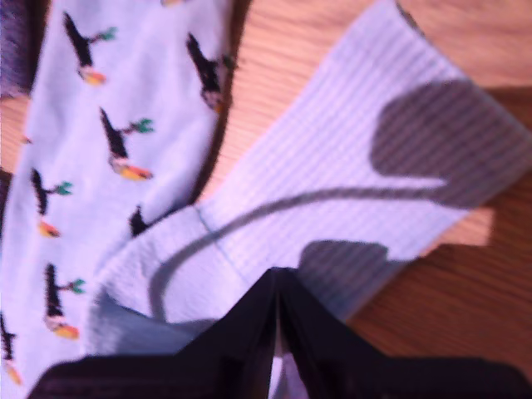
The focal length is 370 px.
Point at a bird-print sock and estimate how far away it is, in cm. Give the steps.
Location: (391, 145)
Opposite edges: (235, 169), (365, 302)
Apparent span = √((365 - 235)² + (302 - 169)²) = 186 px
True span ≈ 6.4 cm
Depth = focal length · true span / apparent span = 370 · 6.4 / 186 = 12.7 cm
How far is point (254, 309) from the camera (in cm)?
9.9
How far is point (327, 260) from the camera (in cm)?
12.8
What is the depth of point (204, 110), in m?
0.135
